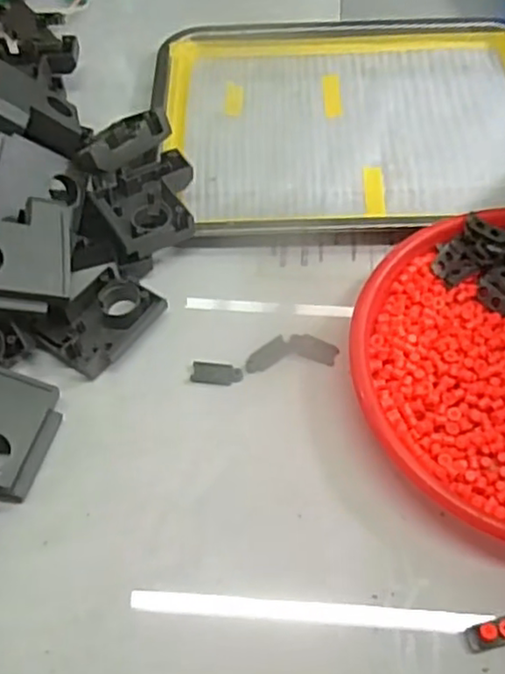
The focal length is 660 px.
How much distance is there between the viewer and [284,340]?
0.47 meters

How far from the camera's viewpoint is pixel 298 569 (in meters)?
0.40

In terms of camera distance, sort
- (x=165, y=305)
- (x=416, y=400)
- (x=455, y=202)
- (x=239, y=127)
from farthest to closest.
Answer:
(x=239, y=127) > (x=455, y=202) > (x=165, y=305) > (x=416, y=400)

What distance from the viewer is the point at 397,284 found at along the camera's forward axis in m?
0.48

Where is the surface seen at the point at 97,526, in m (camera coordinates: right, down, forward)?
(-0.098, 0.120, 0.410)

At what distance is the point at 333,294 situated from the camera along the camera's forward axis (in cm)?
49.4

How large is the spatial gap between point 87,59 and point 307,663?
1.879 feet

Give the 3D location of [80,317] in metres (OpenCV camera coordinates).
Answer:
(-0.126, -0.014, 0.484)

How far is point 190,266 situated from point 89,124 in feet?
0.64

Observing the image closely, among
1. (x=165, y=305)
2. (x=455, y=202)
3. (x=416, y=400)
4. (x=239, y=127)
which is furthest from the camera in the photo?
(x=239, y=127)

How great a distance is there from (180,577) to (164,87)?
44.5 centimetres

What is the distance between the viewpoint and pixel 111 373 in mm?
467

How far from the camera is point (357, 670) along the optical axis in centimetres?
36.0

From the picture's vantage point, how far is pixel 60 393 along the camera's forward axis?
456mm

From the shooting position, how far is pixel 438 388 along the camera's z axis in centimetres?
43.1

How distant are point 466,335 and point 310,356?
107 millimetres

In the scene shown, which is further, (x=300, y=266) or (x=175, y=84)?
(x=175, y=84)

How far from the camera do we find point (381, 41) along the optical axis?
0.66m

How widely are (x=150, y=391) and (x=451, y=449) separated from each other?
0.675ft

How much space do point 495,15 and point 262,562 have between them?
580mm

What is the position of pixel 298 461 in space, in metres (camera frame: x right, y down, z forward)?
(0.030, 0.081, 0.424)

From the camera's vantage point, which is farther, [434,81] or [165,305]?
[434,81]
